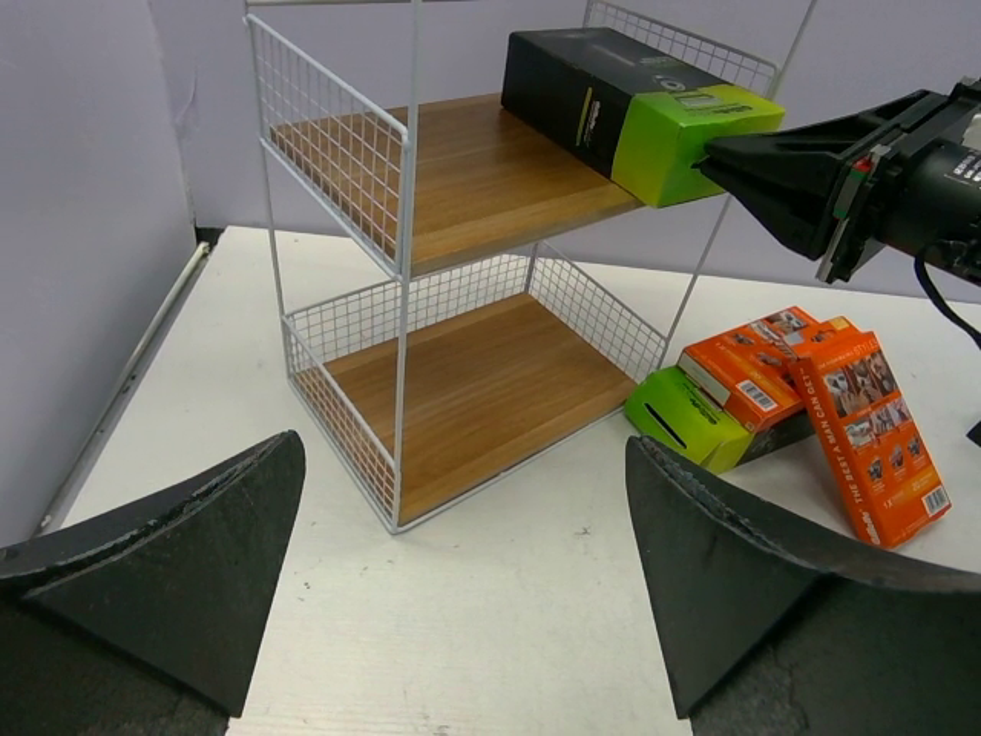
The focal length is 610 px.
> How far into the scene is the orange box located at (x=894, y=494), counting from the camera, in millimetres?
513
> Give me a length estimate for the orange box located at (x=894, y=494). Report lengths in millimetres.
182
